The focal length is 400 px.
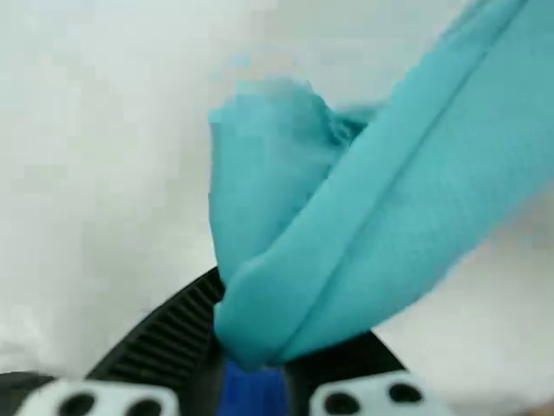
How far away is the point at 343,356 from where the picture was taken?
86 mm

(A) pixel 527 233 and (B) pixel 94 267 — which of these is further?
(B) pixel 94 267

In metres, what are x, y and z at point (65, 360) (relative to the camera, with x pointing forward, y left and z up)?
(0.333, 0.176, -0.126)

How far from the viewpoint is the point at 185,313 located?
0.100 meters

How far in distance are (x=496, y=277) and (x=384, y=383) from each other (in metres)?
0.203

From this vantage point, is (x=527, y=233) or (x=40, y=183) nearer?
(x=527, y=233)

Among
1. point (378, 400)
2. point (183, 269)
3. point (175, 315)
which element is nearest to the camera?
point (378, 400)

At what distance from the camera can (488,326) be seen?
24.9 centimetres

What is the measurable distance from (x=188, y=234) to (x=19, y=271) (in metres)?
0.159

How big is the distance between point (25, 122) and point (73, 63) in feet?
0.209

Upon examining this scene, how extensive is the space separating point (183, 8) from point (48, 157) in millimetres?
154

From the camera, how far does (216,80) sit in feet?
0.878

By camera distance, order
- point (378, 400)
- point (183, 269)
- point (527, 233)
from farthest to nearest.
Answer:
point (183, 269) → point (527, 233) → point (378, 400)

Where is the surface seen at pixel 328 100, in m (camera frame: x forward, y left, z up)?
(0.251, -0.033, 0.068)

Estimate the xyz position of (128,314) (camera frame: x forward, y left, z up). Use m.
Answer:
(0.310, 0.115, -0.082)

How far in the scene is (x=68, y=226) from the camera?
1.025 feet

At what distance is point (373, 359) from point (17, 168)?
0.333 metres

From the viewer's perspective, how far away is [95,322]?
0.319 meters

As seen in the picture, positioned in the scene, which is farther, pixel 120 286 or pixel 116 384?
pixel 120 286

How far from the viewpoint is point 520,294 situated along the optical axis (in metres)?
0.240

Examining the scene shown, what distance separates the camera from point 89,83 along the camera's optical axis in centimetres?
29.3

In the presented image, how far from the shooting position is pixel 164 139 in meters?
0.282

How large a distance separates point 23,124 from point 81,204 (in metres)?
0.079
